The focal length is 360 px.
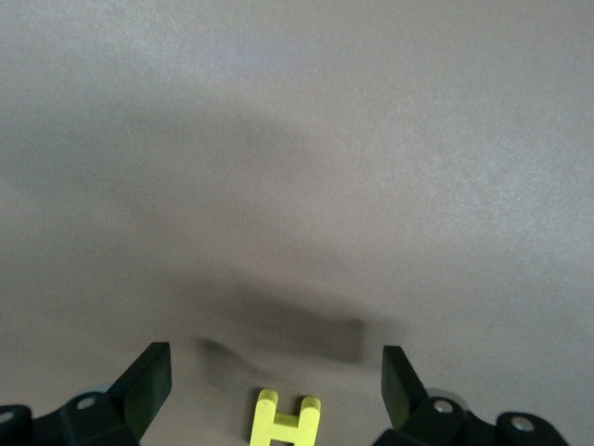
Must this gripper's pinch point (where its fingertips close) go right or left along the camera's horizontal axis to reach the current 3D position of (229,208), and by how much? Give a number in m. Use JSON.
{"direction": "left", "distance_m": 0.019}

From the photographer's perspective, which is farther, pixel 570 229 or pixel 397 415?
pixel 570 229

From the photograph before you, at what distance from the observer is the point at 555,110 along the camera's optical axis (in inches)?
5.49

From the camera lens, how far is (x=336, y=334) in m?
0.16

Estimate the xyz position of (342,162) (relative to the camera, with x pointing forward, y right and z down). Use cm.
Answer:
(14.6, 1.7, -2.6)

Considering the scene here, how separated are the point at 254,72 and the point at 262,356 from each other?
12.1cm

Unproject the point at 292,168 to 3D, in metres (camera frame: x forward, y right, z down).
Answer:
(0.147, -0.003, -0.024)

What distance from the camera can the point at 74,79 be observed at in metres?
0.14

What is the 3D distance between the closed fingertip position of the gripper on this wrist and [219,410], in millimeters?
37

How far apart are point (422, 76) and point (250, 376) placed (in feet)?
0.48

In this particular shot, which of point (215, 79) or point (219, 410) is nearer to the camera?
point (215, 79)

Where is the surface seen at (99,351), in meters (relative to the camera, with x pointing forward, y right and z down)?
(0.165, -0.093, 0.058)

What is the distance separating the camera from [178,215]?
152 mm

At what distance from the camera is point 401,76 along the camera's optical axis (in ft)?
0.46

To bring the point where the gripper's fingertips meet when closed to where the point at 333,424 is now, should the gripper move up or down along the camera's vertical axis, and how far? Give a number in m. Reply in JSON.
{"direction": "down", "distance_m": 0.031}

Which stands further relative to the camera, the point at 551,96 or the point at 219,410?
the point at 219,410

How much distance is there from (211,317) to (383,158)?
0.10 metres

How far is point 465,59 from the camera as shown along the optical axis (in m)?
0.14

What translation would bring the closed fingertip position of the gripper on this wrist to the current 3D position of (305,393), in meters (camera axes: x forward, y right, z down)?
(0.002, 0.013, 0.015)

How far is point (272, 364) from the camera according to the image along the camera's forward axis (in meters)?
0.16

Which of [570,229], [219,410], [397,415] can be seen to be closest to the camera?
[397,415]

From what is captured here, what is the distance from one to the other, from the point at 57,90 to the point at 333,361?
163 mm

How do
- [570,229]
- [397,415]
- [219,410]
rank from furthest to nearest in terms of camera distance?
[219,410] → [570,229] → [397,415]

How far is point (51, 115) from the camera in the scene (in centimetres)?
14.6

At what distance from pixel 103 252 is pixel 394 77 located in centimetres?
14.2

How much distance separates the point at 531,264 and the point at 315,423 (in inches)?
4.57

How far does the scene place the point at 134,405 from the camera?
11.8cm
